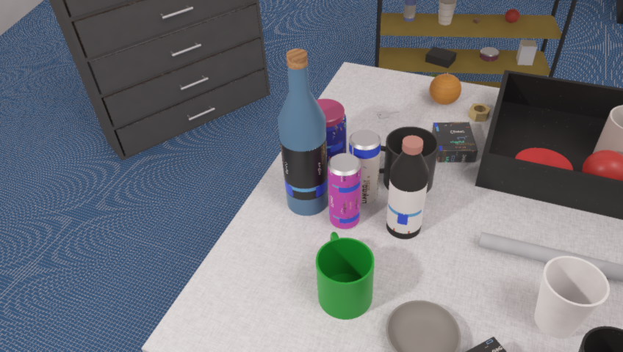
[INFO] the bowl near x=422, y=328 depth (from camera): 28.5 inches
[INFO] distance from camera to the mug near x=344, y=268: 31.1 inches
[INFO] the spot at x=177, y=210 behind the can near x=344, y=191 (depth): 48.0 inches
